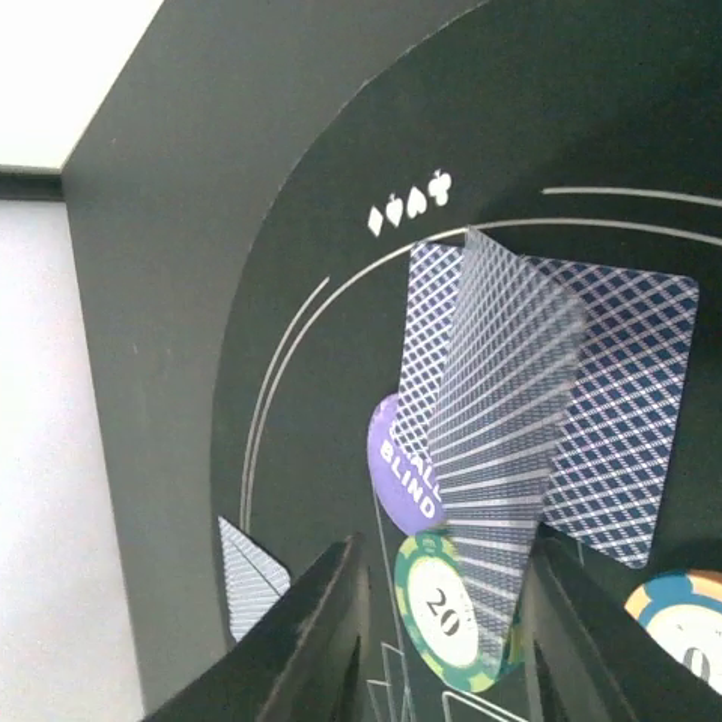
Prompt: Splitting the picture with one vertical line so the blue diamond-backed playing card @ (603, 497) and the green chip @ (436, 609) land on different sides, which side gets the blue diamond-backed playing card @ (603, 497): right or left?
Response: right

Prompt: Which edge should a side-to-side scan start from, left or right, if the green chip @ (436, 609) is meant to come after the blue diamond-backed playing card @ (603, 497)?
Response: right

